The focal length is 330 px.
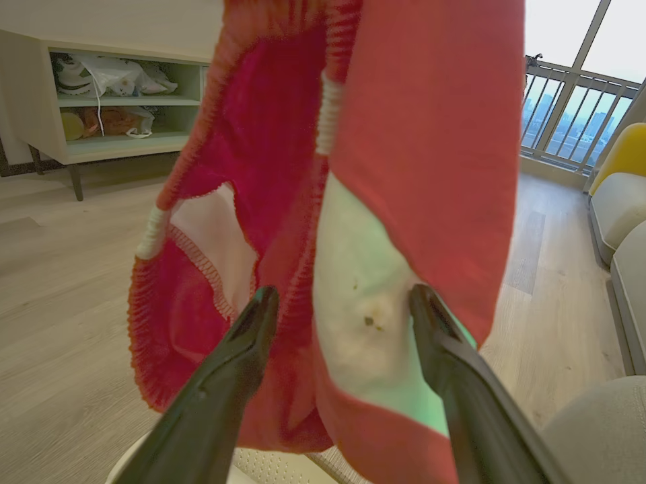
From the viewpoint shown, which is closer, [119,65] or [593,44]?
[119,65]

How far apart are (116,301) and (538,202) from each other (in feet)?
8.411

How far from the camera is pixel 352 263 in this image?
10.5cm

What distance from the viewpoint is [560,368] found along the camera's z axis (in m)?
0.875

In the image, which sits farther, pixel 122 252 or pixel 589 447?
pixel 122 252

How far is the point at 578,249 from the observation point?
1.651 metres

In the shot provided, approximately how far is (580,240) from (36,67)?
8.125 feet

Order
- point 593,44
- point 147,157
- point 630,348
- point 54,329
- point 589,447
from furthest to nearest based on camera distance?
point 593,44 > point 147,157 > point 630,348 > point 54,329 > point 589,447

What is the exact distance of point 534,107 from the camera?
3.210 meters

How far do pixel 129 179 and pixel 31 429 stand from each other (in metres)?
1.187

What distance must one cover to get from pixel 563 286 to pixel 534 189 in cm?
166.7

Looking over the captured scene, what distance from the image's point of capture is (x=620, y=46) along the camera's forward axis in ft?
8.901

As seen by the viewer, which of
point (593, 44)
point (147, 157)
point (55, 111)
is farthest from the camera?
point (593, 44)

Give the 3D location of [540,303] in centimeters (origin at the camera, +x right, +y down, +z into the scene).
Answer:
(77.6, 22.1, 115.1)

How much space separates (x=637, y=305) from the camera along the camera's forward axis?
0.973 m

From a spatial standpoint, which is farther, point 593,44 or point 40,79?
point 593,44

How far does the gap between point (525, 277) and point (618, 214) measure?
2.200 ft

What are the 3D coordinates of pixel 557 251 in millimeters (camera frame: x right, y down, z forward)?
(1151, 49, 1579)

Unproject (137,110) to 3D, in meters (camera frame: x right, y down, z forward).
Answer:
(-0.780, -0.555, 1.447)

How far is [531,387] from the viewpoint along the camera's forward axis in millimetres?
803

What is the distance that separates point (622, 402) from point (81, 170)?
1.921 metres

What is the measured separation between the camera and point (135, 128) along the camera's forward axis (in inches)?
57.24

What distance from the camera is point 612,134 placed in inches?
114.20
